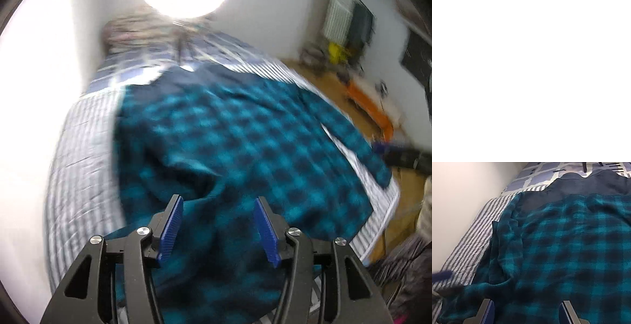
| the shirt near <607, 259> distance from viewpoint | 12.6 inches. |
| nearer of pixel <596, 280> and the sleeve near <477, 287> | Pixel <596, 280>. |
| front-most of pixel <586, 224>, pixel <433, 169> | Pixel <586, 224>. |
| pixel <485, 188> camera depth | 30.4 inches. |
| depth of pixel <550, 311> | 11.5 inches. |
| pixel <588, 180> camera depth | 20.5 inches. |
